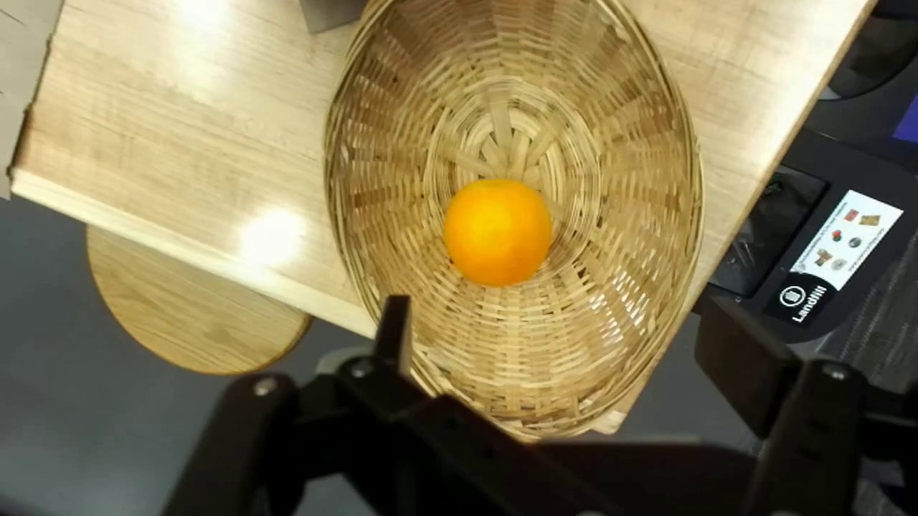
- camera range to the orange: 25.0 centimetres
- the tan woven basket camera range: 29.7 centimetres
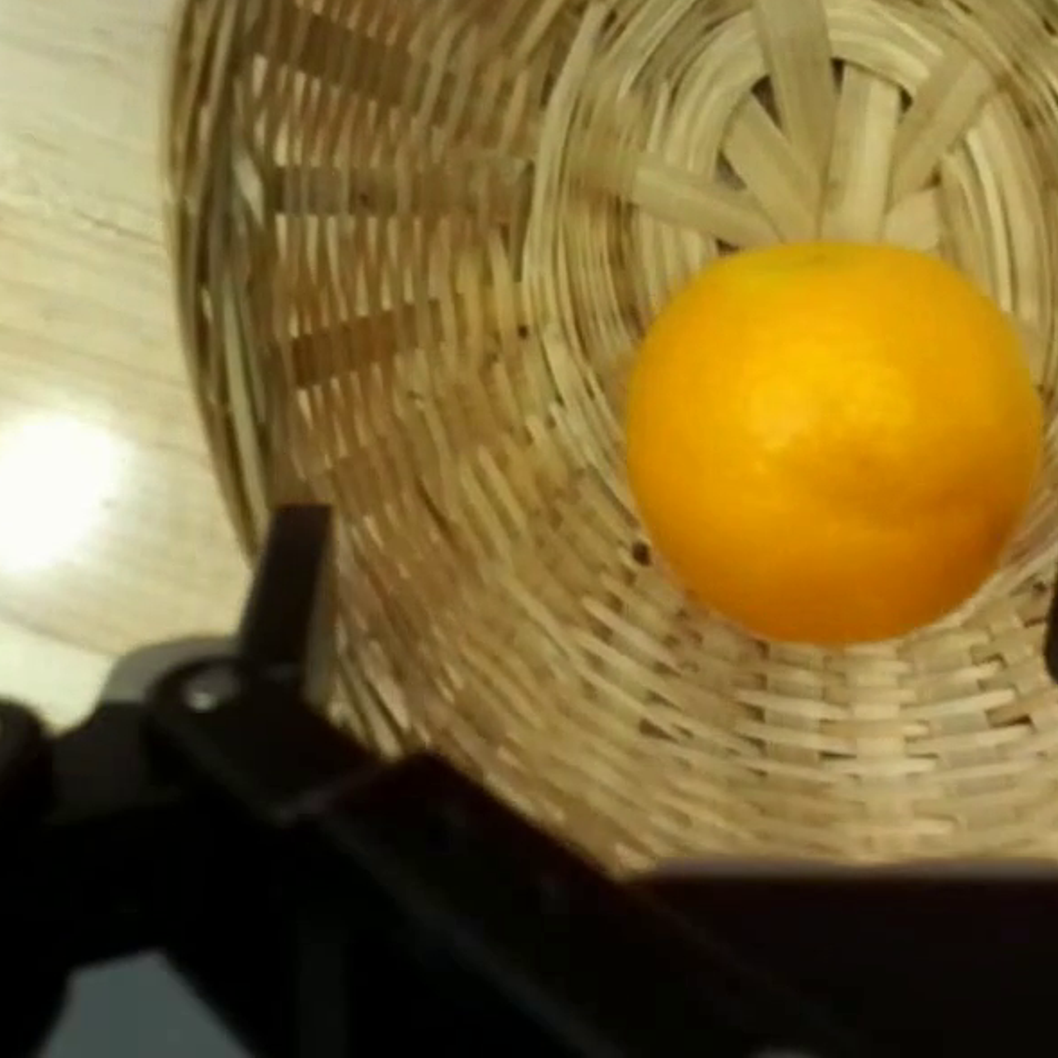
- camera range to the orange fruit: 16.1 centimetres
